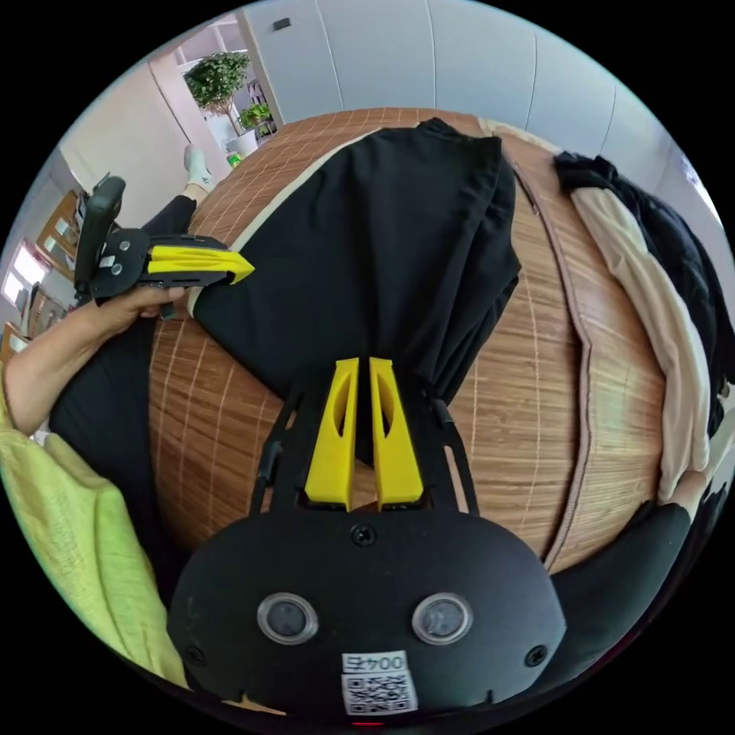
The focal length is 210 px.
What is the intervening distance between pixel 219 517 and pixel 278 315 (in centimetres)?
24.6

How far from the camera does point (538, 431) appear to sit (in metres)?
0.160

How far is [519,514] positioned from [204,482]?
0.344 meters

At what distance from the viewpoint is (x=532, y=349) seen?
18.0cm

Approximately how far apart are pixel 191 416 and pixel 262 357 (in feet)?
0.461

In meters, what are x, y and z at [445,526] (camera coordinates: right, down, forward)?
(0.020, 0.040, 0.046)

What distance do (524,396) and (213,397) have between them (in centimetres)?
33.5

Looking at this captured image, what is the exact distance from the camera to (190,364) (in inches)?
9.21

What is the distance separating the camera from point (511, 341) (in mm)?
185

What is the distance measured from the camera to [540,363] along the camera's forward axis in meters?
0.175

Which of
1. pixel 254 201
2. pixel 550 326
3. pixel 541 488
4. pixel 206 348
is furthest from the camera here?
pixel 254 201

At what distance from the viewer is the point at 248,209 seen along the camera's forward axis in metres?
0.303

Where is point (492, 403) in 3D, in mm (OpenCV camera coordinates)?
(112, 26, 174)

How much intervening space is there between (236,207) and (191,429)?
0.440 meters

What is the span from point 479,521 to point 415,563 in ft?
0.070

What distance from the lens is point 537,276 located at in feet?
0.650

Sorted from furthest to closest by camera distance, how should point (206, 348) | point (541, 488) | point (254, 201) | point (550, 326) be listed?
point (254, 201) > point (206, 348) > point (550, 326) > point (541, 488)

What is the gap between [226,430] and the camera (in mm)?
204

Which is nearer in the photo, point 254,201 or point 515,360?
point 515,360

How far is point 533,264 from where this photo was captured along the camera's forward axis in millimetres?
202

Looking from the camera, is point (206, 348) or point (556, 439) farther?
point (206, 348)

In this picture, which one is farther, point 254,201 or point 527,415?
point 254,201

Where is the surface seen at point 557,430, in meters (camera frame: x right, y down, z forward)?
(0.184, 0.054, 0.156)
